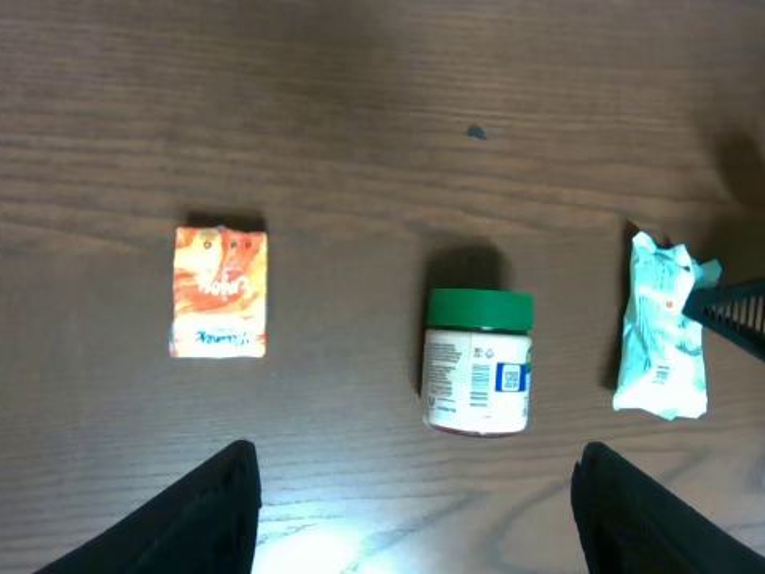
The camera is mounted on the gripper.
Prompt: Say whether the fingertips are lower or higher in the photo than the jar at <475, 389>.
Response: In the photo, the fingertips appear lower than the jar at <475, 389>.

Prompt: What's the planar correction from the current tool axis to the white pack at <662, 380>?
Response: The sideways and vertical offset from the gripper's axis to the white pack at <662, 380> is 18.3 cm to the right and 15.5 cm down.

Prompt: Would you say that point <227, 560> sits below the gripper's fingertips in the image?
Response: Yes.

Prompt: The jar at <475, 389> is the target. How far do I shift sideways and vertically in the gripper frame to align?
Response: To center the jar at <475, 389> on the tool axis, the gripper moves 3.6 cm to the right and 11.0 cm down.

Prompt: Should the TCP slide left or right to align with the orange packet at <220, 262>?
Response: Left, I think.

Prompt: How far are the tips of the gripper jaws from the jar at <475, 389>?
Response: I estimate 20.5 cm.

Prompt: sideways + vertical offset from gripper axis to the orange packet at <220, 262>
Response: Move the gripper 11.1 cm to the left and 4.6 cm down.

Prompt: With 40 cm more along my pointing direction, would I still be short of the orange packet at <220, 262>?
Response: No.

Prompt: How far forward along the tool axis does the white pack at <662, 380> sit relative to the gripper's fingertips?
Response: Roughly 24.0 cm.

